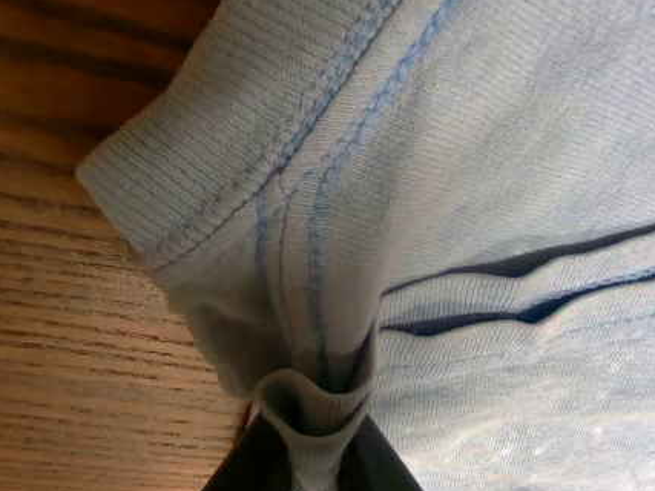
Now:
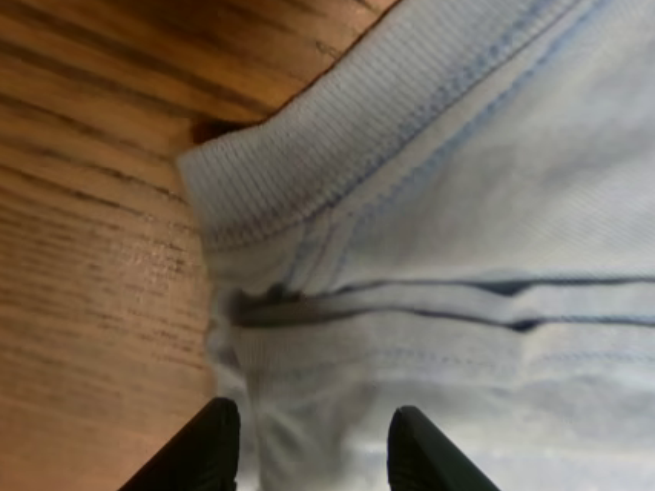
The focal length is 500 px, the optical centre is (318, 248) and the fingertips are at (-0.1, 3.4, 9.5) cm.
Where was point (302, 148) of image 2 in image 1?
[224, 104]
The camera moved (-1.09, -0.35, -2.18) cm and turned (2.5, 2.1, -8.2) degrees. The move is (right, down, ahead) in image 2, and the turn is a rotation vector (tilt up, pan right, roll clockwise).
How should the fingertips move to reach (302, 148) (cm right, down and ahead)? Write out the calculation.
Same point in image 1: (224, 104)
Lens distortion: small
Corrected for the turn = (224, 104) rotated by (-2.5, -2.1, 8.2) degrees = (226, 113)
Shift in x = 226 − 302 = -76 px
Pixels from centre = 226 − 318 = -92 px
Depth = (focal length × move right − pixels from centre × move ahead) ÷ shift = (500 × (-1.09) − (-92) × (-2.18)) ÷ (-76) = (-545 − 200.56) ÷ (-76) = -745.56 ÷ (-76) = 9.8 cm
Right of the camera = (x − centre x) × depth ÷ focal length = (302 − 318) × 9.8 ÷ 500 = -0.3 cm
Down from the camera = (y − centre y) × depth ÷ focal length = (148 − 248) × 9.8 ÷ 500 = -2.0 cm
Offset = (right, down, depth) − fingertips = (-0.3, -2.0, 9.8) − (-0.1, 3.4, 9.5) = (-0.2, -5.4, 0.3) cm
Between the fingers? no
